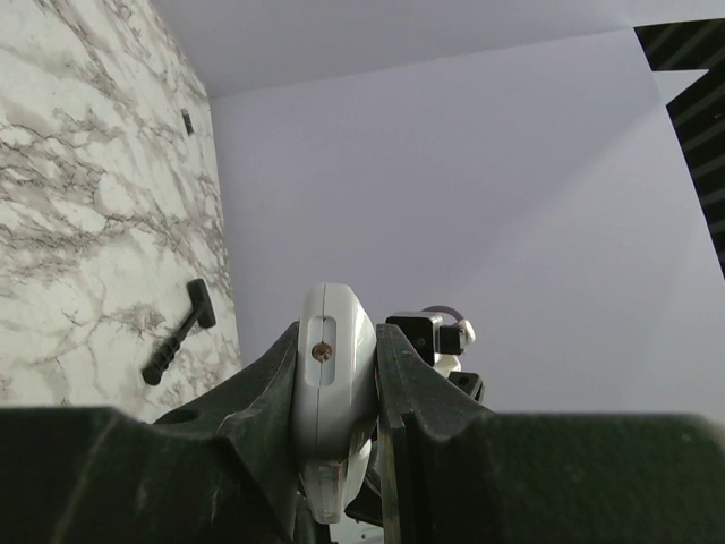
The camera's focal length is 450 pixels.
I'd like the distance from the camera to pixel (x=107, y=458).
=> The camera is 3.6 centimetres from pixel (x=107, y=458).
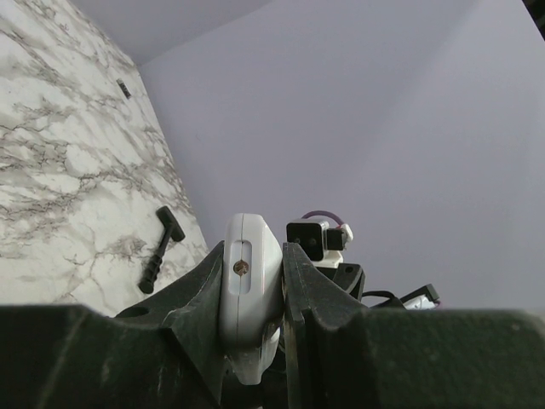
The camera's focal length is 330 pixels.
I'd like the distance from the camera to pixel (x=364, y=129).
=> The camera is 83.1 centimetres from pixel (x=364, y=129).
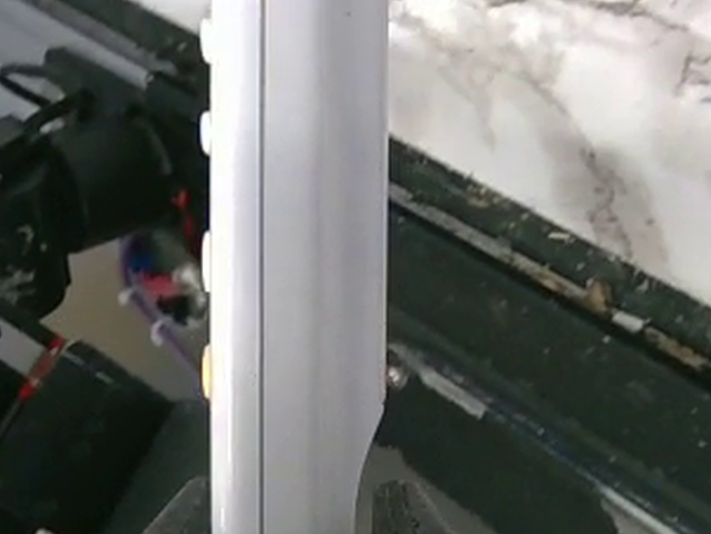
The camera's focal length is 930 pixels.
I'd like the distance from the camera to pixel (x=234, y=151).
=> The camera is 10.9 centimetres from pixel (x=234, y=151).
